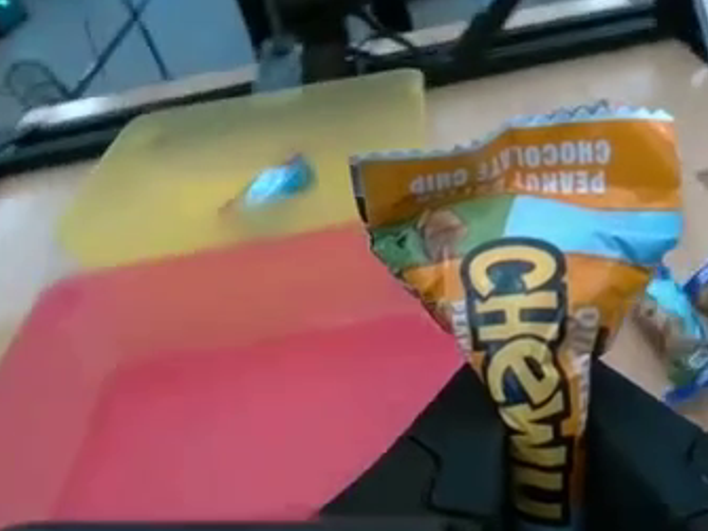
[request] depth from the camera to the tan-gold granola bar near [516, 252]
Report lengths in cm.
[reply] 8.2
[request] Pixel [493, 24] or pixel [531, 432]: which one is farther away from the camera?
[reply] pixel [493, 24]
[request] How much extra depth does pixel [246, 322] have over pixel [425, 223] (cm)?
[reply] 34.8
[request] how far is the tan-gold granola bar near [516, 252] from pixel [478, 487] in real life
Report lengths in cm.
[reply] 3.1
